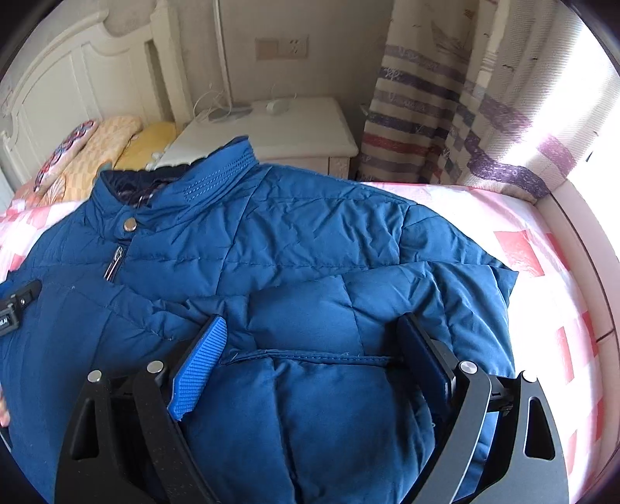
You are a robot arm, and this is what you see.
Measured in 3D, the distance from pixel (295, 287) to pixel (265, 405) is 59mm.
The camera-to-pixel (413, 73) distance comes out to 378mm.
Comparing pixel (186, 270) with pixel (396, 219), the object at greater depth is pixel (396, 219).
